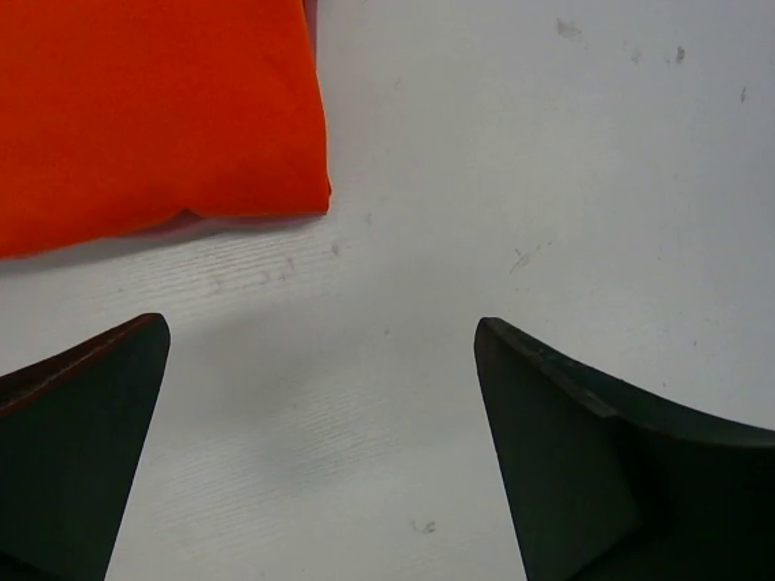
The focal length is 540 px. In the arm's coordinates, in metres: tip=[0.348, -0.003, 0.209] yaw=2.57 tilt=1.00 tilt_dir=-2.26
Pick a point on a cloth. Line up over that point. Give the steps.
Cloth: at (110, 82)
Going straight down, the gripper lands at: (277, 325)
Offset right in the picture ≈ -0.084 m
Offset up in the picture ≈ 0.110 m
Picture right, in the arm's axes = (cos(yaw), sin(yaw)) = (cos(2.57), sin(2.57)) = (-0.841, 0.541)
Picture up, in the arm's axes = (-sin(yaw), cos(yaw)) = (-0.541, -0.841)
Move = offset right × picture right + offset up × picture up = -0.084 × (-0.841, 0.541) + 0.110 × (-0.541, -0.841) = (0.011, -0.138) m
Goal = tip + move = (0.348, -0.003) + (0.011, -0.138) = (0.359, -0.141) m
Length of the move = √(0.011² + (-0.138)²) = 0.138 m
Lined up to begin with (within 0.02 m)? 0.138 ≥ 0.02, so no
